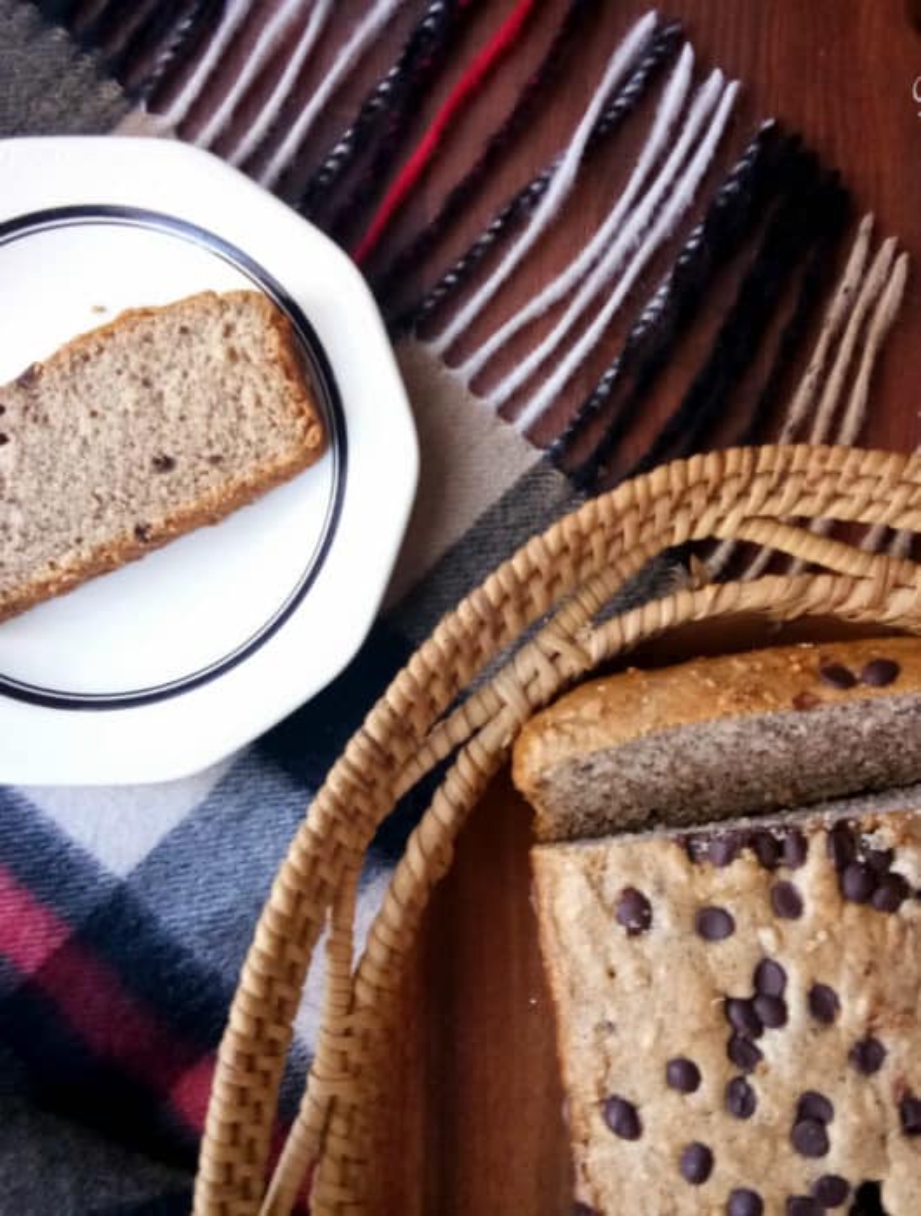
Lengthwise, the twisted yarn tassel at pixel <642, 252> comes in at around 107mm.
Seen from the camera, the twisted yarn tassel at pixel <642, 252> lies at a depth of 534mm.
